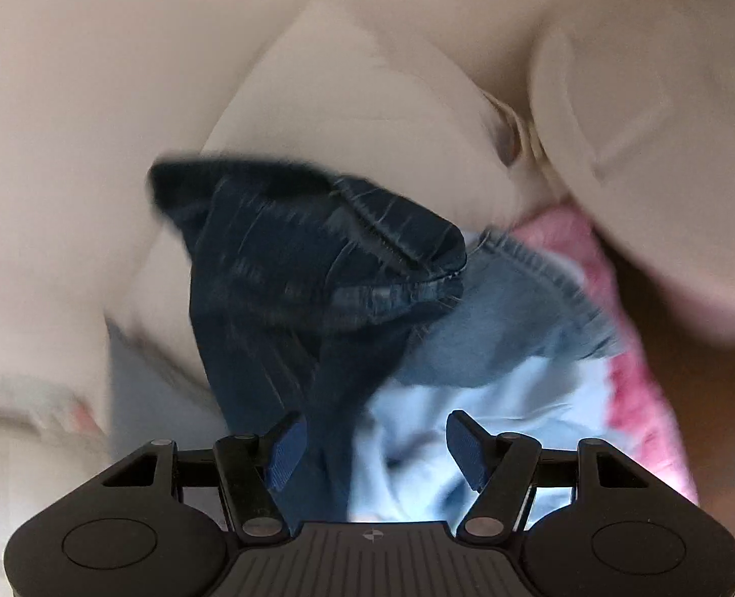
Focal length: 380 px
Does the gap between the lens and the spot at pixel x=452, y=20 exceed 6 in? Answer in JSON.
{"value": true}

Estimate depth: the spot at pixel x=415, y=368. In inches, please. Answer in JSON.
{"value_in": 12}

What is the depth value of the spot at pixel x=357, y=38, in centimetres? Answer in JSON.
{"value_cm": 31}

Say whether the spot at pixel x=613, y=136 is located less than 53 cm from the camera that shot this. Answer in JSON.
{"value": true}

